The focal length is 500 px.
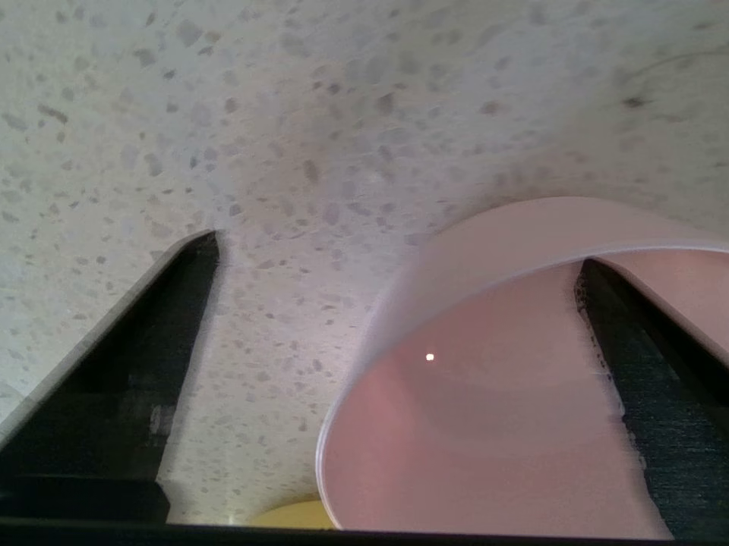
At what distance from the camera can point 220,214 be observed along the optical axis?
13.8 centimetres

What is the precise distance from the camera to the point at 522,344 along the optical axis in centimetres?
15.4

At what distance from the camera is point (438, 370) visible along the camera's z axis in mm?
158

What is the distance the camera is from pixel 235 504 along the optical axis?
19.3 centimetres

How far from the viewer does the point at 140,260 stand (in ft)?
0.478

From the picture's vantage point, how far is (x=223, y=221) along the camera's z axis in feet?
0.456

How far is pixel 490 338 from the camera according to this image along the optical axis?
0.153 m
